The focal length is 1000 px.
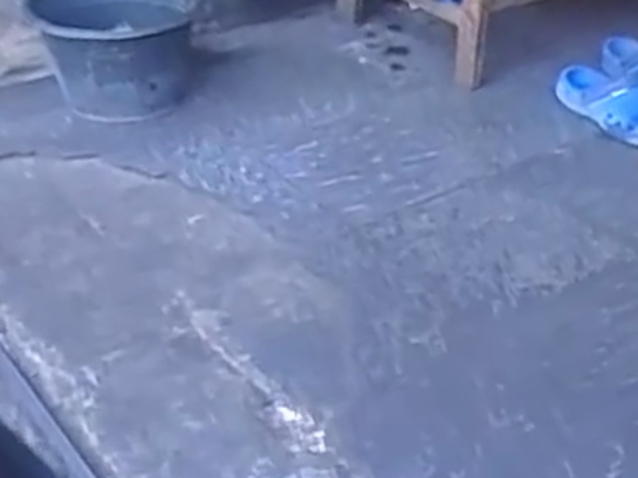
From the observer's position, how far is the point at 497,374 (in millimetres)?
1193

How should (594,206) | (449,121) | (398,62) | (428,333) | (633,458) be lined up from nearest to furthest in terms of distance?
(633,458)
(428,333)
(594,206)
(449,121)
(398,62)

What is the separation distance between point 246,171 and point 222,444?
58.8 centimetres

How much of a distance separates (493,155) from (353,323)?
0.480 metres

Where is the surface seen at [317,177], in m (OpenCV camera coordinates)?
(-0.002, -0.098, 1.606)

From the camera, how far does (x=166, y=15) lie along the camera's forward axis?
1807 millimetres

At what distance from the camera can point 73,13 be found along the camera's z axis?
188.1 centimetres

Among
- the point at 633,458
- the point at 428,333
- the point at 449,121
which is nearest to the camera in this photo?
the point at 633,458

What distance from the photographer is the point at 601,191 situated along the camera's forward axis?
1586 millimetres

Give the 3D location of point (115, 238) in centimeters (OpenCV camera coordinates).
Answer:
(-29.3, 0.0, 144.9)

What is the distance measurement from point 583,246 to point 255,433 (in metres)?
0.584

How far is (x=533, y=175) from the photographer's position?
1.626 meters

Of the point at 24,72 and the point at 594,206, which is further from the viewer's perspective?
the point at 24,72

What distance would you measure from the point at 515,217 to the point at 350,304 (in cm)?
33.5

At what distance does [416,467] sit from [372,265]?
0.406 meters

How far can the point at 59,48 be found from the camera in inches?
70.15

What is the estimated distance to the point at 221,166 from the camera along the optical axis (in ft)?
5.313

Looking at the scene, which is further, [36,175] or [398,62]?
[398,62]

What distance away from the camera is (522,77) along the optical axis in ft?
6.086

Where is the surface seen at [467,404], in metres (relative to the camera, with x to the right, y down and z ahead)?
(0.172, 0.192, 1.144)

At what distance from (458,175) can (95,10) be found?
2.507ft

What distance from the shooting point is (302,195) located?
1.559 metres
